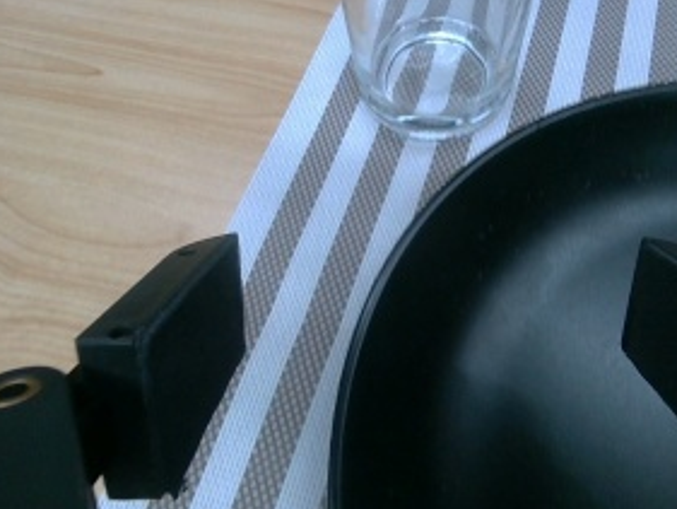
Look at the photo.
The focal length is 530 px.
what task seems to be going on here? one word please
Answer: table-setting
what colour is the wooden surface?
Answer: it's a light tan brown.
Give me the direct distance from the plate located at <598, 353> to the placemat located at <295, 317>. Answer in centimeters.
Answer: 8.9 cm
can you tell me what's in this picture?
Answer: a black gripper is over a round black dish on a striped placemat, with a clear glass next to it on a table.
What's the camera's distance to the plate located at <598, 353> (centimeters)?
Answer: 14.0 cm
